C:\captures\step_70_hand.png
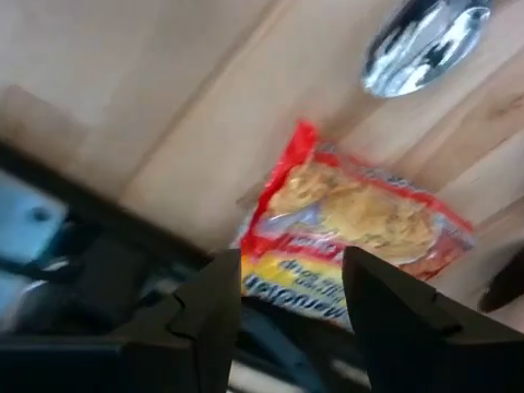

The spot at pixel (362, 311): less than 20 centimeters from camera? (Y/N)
Y.
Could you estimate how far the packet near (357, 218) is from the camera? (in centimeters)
17.9 centimeters.
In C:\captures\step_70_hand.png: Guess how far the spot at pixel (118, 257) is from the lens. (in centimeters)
18.0 centimeters.
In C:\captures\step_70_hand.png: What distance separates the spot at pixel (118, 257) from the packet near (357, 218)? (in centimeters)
12.3 centimeters.
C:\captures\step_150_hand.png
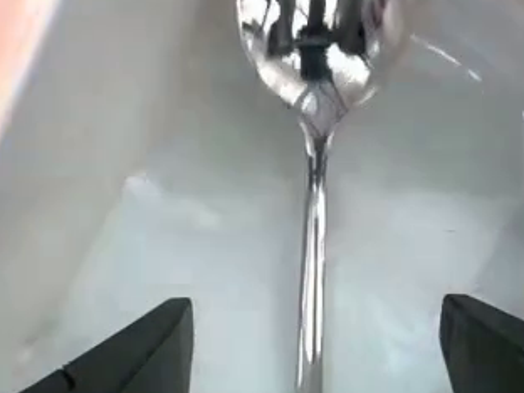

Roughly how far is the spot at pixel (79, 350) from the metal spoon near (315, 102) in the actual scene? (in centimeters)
12.2 centimeters.
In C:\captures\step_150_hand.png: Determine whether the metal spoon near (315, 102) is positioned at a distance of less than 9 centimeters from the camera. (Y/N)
N.
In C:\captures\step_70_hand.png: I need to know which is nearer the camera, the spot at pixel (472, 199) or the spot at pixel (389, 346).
The spot at pixel (389, 346).
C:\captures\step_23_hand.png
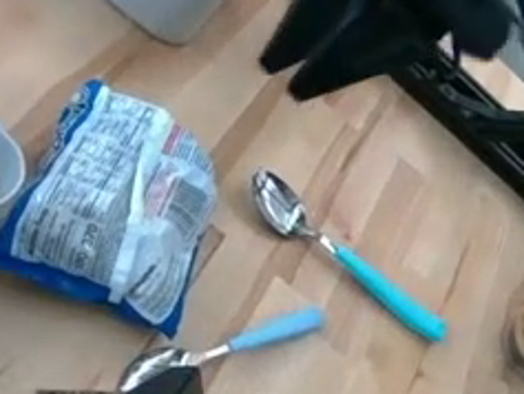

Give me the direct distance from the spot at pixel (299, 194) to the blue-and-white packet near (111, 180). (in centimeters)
18.1 centimeters.
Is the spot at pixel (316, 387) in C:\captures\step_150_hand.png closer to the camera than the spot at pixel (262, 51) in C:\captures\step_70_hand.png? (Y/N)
N.
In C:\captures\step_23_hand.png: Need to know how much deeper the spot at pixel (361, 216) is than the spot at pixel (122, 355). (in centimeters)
15.9 centimeters.
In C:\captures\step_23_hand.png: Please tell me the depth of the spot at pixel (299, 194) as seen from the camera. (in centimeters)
55.9 centimeters.
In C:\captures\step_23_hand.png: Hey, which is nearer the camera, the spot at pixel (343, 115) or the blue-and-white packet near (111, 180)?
The blue-and-white packet near (111, 180).
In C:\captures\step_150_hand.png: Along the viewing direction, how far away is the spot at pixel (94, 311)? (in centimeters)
18.9 centimeters.
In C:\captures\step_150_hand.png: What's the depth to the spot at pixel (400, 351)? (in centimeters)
18.0 centimeters.
